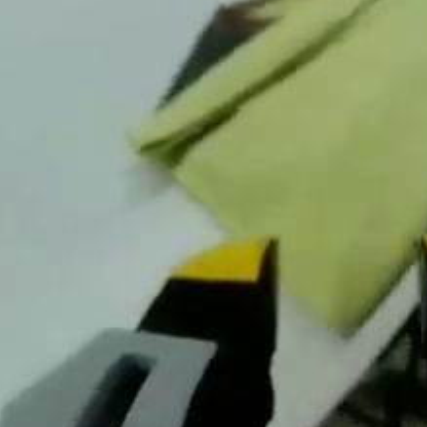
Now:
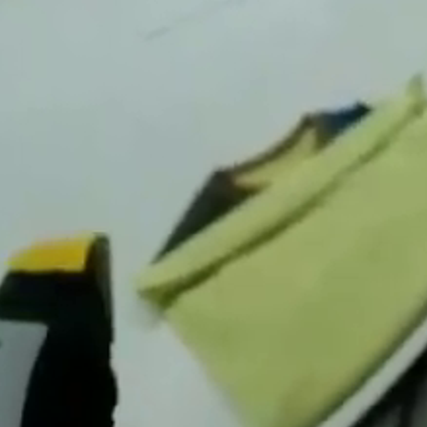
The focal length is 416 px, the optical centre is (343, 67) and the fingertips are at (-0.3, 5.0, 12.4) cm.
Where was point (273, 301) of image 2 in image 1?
[308, 140]
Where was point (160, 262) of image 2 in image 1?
[166, 108]
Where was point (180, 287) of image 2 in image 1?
[191, 136]
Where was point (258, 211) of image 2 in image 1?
[276, 42]
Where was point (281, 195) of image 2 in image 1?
[299, 26]
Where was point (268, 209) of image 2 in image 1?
[286, 40]
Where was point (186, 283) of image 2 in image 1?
[198, 130]
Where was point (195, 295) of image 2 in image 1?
[209, 143]
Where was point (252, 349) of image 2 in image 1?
[289, 204]
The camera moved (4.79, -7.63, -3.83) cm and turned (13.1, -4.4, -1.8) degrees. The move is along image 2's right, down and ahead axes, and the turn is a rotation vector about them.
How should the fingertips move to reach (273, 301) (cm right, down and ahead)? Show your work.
In image 1: (308, 140)
Lens distortion: too large to triangulate
Depth: about 27.4 cm
Right of the camera: about -5.3 cm
Down from the camera: about 17.6 cm
From the fingertips = (right, down, depth) - fingertips = (-5.3, 17.6, 27.4) - (-0.3, 5.0, 12.4) = (-5.0, 12.6, 15.0) cm
Is that point where the fingertips would close? no
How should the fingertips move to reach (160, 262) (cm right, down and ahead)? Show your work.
In image 1: (166, 108)
Lens distortion: too large to triangulate
Depth: about 28.1 cm
Right of the camera: about -14.6 cm
Down from the camera: about 15.5 cm
From the fingertips = (right, down, depth) - fingertips = (-14.6, 15.5, 28.1) - (-0.3, 5.0, 12.4) = (-14.3, 10.5, 15.7) cm
Is that point where the fingertips would close? no
